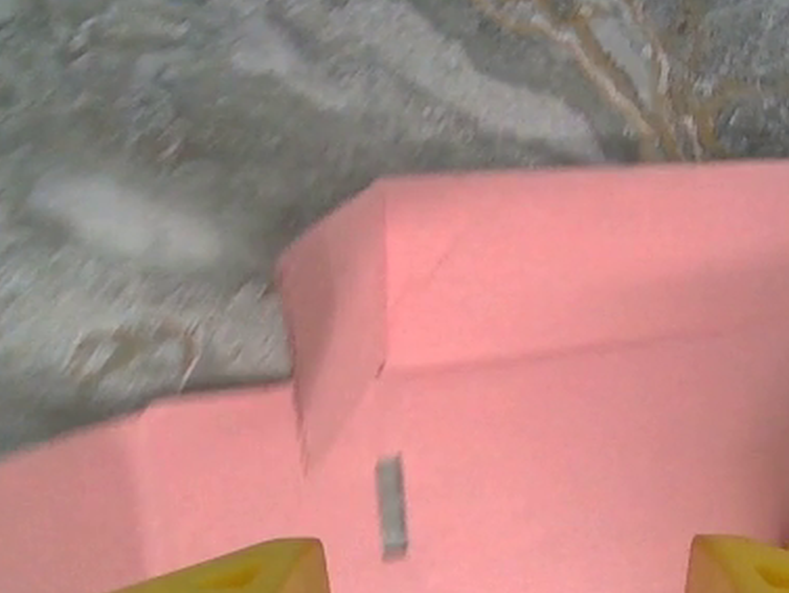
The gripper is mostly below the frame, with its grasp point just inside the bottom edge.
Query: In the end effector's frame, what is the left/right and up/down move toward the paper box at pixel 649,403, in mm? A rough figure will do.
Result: Right by 33mm / down by 34mm.
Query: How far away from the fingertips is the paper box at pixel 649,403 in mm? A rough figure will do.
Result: Roughly 98mm.
